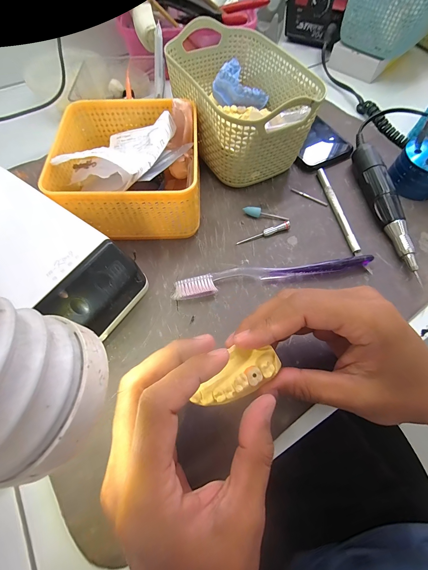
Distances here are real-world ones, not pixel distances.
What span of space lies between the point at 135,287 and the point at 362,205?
0.258m

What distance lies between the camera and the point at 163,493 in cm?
10.3

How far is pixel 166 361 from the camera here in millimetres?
138

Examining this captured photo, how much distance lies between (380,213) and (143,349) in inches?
10.62

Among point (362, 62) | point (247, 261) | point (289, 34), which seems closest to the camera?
point (247, 261)

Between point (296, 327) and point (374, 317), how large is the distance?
4.1 centimetres

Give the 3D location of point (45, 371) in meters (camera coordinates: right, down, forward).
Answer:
(-0.056, 0.029, 0.084)

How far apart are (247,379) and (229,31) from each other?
37.5 centimetres

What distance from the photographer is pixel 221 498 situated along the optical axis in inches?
4.90

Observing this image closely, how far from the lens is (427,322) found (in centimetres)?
23.2

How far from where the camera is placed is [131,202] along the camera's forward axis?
0.705 ft

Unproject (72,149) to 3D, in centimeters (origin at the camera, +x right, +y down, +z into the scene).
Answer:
(-14.5, -13.9, 26.1)

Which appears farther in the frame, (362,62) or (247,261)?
(362,62)

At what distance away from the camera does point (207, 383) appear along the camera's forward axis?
154mm

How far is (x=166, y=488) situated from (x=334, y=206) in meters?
0.286

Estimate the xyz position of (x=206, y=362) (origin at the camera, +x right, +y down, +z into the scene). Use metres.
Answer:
(-0.004, 0.039, 0.128)

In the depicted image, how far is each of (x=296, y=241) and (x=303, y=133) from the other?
108 mm

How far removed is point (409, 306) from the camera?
0.778ft

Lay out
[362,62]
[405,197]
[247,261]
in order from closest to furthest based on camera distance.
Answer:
[247,261] < [405,197] < [362,62]

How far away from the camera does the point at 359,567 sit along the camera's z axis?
0.288m

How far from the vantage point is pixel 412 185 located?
280 mm

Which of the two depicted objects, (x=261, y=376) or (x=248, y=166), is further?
(x=248, y=166)

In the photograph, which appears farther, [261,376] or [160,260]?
[160,260]
